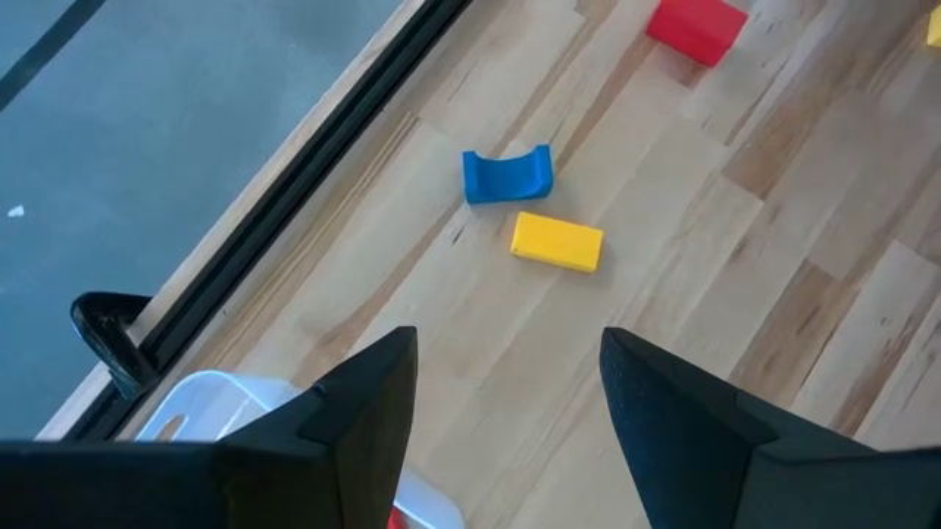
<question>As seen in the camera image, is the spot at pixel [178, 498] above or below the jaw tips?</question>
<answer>In the camera image, the spot at pixel [178, 498] is below the jaw tips.</answer>
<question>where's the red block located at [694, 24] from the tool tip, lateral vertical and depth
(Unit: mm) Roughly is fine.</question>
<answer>To get to the red block located at [694, 24]: 149 mm to the right, 105 mm up and 286 mm forward.</answer>
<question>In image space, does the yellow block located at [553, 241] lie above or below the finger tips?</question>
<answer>In the image, the yellow block located at [553, 241] is above the finger tips.</answer>
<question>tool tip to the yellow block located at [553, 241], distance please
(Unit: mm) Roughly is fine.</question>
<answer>232 mm from the fingertips.</answer>
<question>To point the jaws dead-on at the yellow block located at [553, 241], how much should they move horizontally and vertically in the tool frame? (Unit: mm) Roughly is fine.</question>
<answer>Aligning the claw with the yellow block located at [553, 241] in the gripper's frame takes 45 mm to the right and 41 mm down.</answer>
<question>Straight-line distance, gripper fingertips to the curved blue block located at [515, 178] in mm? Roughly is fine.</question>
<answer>I'd put it at 253 mm.</answer>
